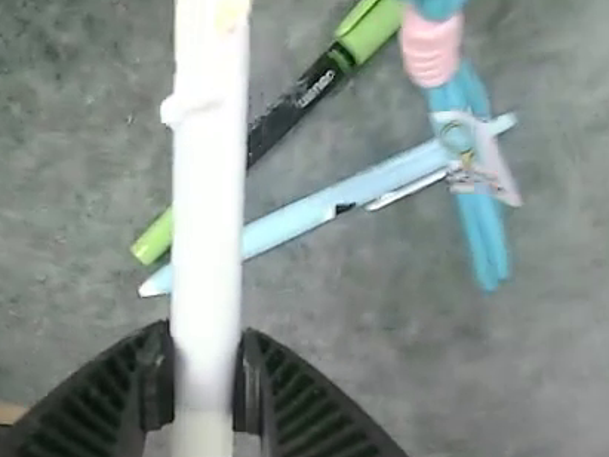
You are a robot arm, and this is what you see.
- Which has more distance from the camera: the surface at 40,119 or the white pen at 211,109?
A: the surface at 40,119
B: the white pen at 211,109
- A
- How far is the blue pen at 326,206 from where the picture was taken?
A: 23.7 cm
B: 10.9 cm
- A
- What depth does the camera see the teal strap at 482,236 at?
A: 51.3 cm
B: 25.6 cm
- B
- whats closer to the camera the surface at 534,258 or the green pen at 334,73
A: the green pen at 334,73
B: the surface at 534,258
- A
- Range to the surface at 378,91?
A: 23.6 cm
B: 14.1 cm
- A
